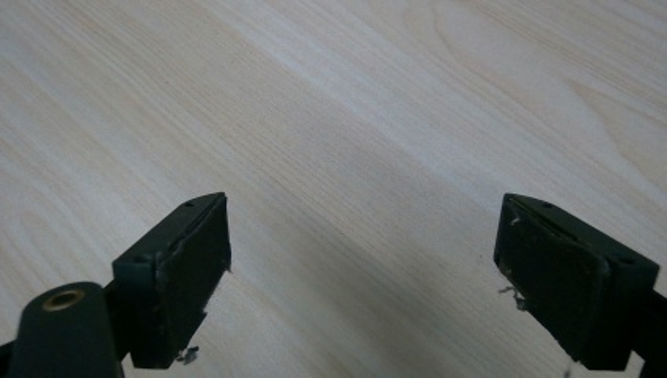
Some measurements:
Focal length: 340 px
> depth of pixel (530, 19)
16cm.
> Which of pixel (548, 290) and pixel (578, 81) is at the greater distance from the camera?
Pixel (578, 81).
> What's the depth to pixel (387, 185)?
14cm.
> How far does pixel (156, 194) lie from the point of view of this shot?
15cm.
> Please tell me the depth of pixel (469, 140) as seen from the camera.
15cm.
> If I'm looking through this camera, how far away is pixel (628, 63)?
15cm.
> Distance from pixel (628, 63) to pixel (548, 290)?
14cm.
